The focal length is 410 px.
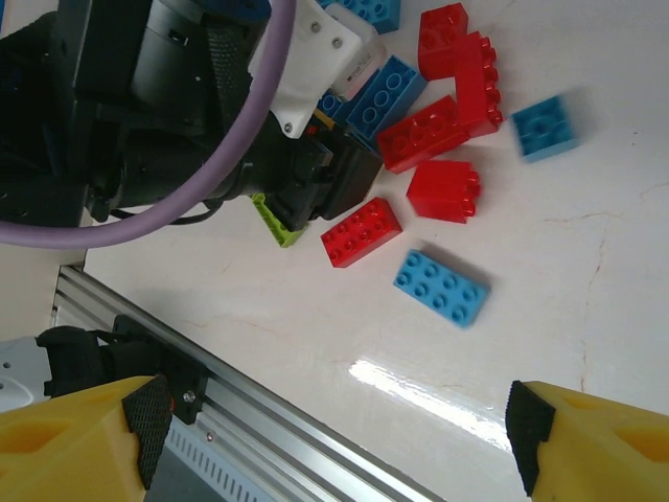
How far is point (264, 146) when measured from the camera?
242mm

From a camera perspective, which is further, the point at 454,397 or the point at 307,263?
the point at 307,263

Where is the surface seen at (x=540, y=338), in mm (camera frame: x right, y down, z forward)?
(140, 59, 274)

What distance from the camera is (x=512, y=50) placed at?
11.63 inches

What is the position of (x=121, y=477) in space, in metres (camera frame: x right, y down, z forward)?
(-0.039, 0.042, 0.075)

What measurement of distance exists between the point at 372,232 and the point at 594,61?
0.189m

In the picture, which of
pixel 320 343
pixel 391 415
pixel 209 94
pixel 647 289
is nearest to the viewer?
pixel 209 94

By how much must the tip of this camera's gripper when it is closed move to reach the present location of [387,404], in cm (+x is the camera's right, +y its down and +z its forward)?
(4.4, 9.2, 24.3)

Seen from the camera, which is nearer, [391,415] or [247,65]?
[247,65]

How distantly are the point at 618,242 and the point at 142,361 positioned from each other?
478 mm

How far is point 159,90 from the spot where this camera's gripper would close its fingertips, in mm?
143

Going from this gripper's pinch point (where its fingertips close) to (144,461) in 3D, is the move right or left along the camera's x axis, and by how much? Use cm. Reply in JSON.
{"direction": "left", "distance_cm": 4.0}

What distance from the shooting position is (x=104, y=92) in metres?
0.162

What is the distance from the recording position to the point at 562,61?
276 mm

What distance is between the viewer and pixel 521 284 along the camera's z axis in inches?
11.15

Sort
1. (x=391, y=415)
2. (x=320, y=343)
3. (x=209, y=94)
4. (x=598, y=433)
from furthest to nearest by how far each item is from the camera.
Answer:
1. (x=320, y=343)
2. (x=391, y=415)
3. (x=209, y=94)
4. (x=598, y=433)

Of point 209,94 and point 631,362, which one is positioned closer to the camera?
point 209,94

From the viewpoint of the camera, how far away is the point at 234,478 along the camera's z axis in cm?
43.4

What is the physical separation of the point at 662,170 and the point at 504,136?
9.6 centimetres

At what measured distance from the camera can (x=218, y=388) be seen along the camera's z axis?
0.455m

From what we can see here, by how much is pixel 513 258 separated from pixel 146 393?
263 mm

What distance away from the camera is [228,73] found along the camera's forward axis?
17.2 centimetres

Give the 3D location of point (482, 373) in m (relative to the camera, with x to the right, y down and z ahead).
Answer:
(0.108, 0.088, 0.294)

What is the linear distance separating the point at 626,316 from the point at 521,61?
0.187m

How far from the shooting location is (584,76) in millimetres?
268

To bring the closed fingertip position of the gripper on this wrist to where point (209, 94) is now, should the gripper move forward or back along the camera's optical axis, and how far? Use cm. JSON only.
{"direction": "forward", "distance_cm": 8.2}

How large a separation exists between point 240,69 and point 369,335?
0.787 ft
